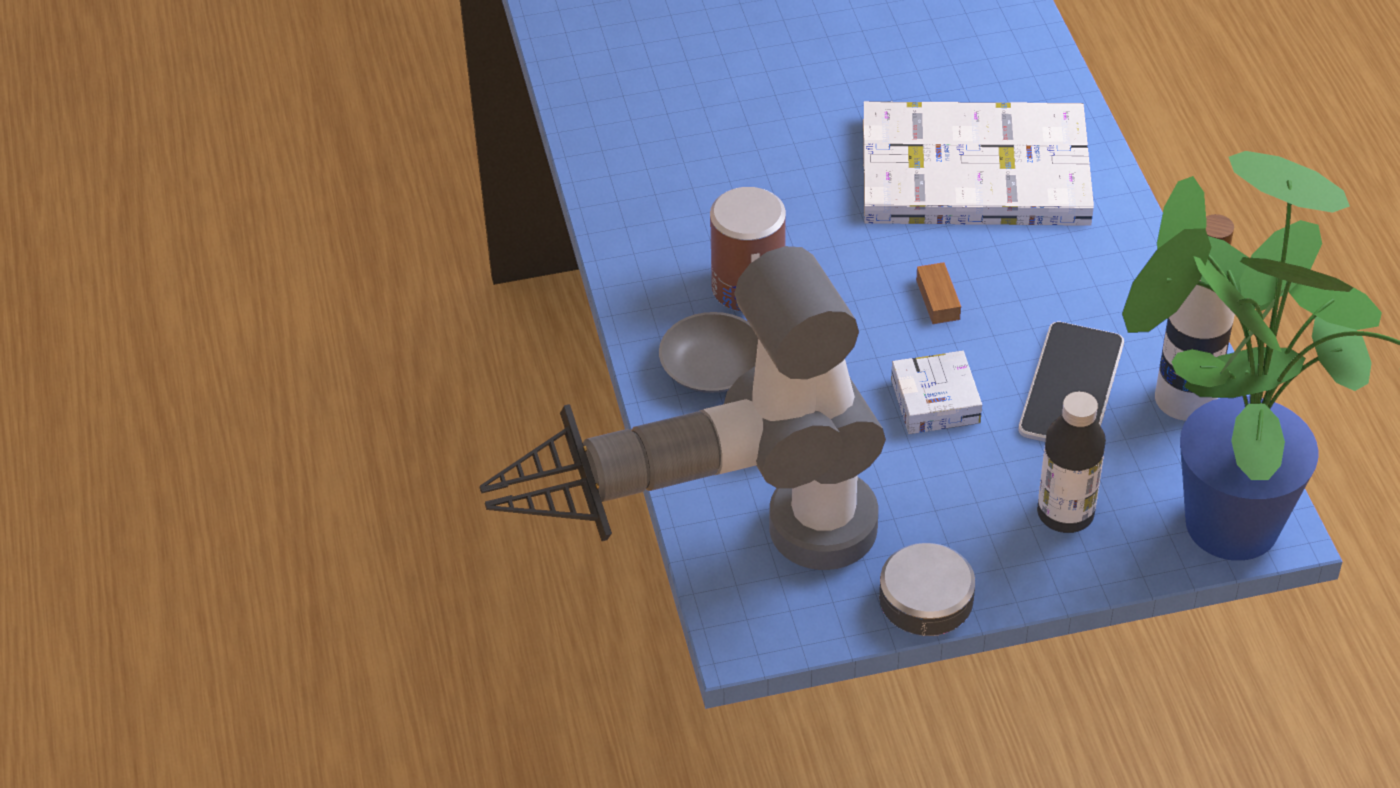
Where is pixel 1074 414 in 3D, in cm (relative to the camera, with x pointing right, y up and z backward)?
(33.1, -1.8, -225.2)

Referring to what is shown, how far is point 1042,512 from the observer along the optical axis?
7.723ft

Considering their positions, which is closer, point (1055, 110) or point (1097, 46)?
point (1055, 110)

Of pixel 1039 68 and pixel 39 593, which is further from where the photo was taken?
pixel 39 593

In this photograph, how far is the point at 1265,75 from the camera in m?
4.09

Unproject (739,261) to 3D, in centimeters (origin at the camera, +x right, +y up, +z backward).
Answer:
(3.9, 13.0, -249.2)

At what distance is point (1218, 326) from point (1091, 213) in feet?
0.99

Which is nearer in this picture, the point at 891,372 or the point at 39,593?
the point at 891,372

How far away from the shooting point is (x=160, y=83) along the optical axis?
13.557ft

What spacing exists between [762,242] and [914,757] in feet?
3.26

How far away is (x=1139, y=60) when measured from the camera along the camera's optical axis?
4.12 meters

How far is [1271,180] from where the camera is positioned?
2106 mm

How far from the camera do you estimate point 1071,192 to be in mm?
2619

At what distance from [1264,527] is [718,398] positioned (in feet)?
1.76

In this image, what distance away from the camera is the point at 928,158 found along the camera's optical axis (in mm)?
2658

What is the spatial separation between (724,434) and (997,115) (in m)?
0.69

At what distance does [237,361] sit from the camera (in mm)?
3716
